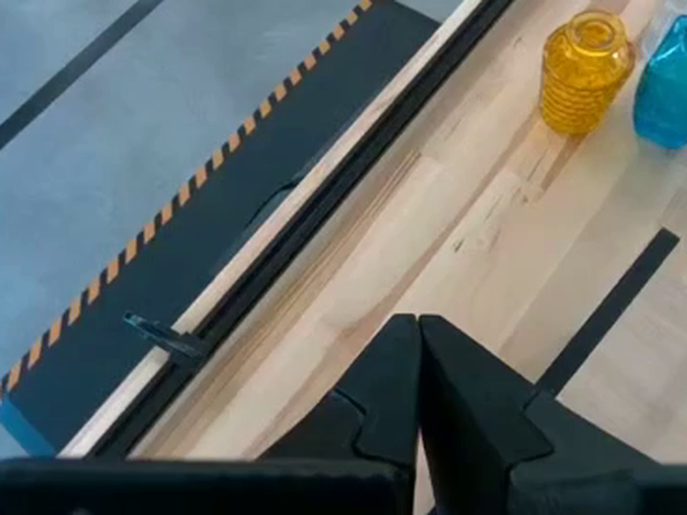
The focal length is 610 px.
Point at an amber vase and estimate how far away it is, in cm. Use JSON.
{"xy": [585, 53], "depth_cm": 47.1}
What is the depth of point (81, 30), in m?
1.887
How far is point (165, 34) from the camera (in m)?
1.844
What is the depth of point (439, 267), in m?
0.507
